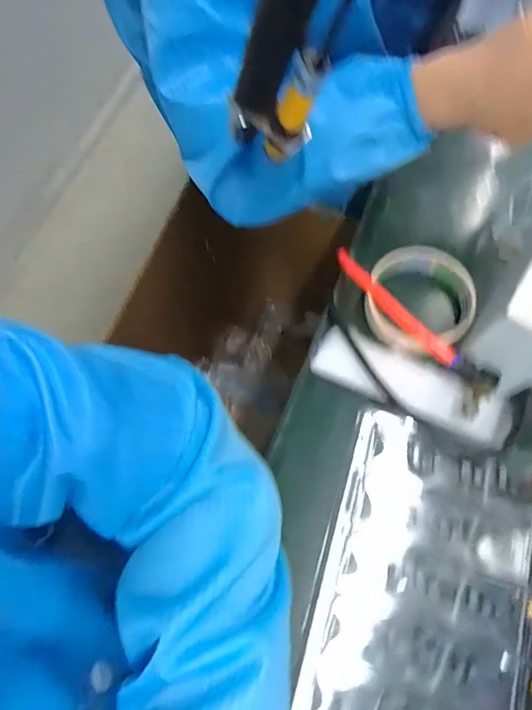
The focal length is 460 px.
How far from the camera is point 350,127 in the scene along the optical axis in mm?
355

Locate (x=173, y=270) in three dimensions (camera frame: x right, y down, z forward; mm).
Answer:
(-184, -167, 916)

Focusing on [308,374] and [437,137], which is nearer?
[308,374]

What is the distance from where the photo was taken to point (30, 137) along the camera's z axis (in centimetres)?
121.8

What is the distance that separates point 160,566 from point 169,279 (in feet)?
2.322

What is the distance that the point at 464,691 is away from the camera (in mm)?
292

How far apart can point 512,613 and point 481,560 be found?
34mm

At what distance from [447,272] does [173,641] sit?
1.105 feet

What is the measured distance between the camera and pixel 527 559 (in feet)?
1.039

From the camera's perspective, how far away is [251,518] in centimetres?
28.2

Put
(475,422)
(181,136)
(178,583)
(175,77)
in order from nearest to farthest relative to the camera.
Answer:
(178,583)
(475,422)
(175,77)
(181,136)

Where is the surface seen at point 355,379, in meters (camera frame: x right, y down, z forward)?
(0.072, 0.020, 0.371)

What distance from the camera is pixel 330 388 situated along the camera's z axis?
1.219ft

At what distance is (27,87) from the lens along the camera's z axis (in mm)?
1007

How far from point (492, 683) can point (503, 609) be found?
0.044 metres

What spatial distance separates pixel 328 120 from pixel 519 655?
396 millimetres

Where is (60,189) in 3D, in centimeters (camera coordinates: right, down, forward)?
(-62.0, -49.7, 138.7)

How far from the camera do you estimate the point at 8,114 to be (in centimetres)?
112.5

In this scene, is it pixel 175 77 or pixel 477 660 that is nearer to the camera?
pixel 477 660

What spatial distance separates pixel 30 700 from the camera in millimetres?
262

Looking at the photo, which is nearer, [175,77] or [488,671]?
[488,671]

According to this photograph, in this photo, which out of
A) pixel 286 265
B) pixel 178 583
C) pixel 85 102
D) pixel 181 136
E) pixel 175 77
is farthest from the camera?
pixel 85 102

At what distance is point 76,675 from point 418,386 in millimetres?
310
